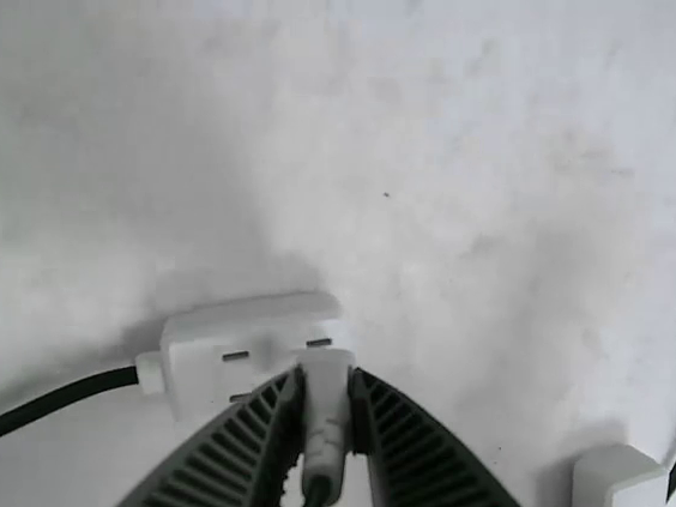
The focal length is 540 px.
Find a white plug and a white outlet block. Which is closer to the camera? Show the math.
White plug: at (617, 484), depth ≈ 19.9 cm
White outlet block: at (221, 350), depth ≈ 15.3 cm
Depths: 15.3 < 19.9
Answer: white outlet block
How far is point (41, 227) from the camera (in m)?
0.14
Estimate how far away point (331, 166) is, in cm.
16.4
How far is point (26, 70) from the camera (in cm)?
13.5
